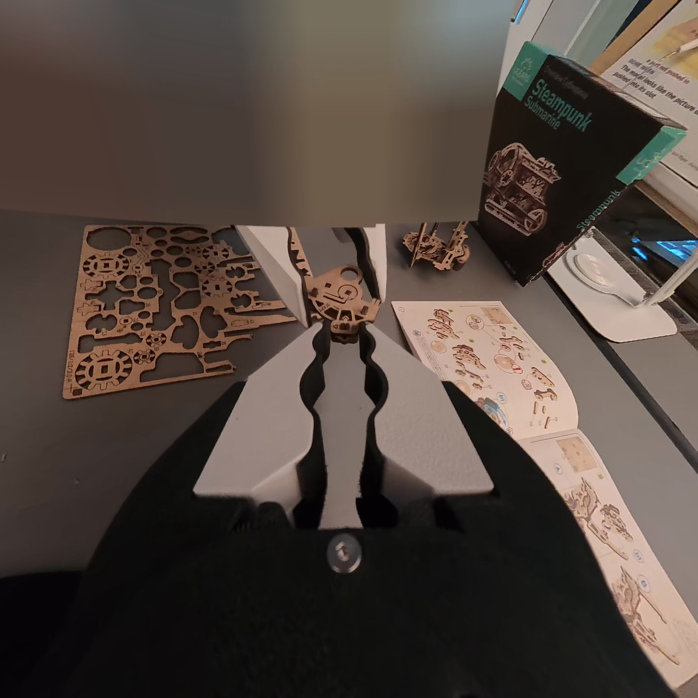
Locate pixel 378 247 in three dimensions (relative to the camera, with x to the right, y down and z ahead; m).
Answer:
(0.016, -0.057, 0.162)

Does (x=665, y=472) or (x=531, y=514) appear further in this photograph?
(x=665, y=472)

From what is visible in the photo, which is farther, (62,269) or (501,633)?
(62,269)

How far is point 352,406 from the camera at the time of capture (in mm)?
225

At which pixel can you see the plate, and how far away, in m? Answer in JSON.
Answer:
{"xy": [336, 294], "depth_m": 0.164}

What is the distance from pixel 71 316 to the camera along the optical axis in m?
0.208

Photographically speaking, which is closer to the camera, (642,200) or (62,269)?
(62,269)

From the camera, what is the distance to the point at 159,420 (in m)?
0.187

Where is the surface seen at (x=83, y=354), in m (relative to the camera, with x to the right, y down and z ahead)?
(-0.176, 0.003, 0.194)

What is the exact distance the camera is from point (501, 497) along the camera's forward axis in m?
0.062

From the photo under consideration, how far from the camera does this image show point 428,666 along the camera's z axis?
0.127 ft

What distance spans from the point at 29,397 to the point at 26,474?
0.047 metres

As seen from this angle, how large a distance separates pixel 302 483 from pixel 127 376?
0.598 ft

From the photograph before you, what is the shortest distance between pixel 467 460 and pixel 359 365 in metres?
0.178

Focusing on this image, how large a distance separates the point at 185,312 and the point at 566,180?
38.3cm

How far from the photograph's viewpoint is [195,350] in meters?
0.214

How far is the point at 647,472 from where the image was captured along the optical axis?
259 millimetres

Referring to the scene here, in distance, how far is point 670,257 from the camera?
2.190 meters
